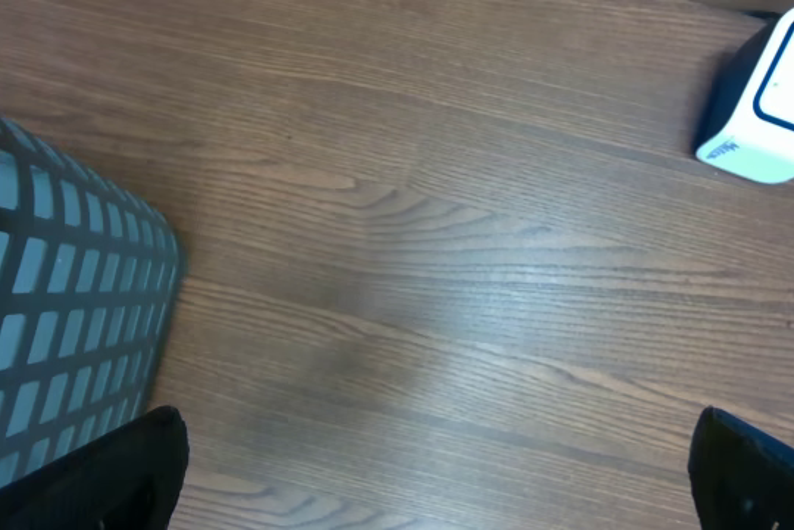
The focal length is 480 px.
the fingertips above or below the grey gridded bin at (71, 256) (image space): below
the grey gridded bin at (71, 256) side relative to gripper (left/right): left
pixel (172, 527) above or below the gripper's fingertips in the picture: below
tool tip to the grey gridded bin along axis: 6 in
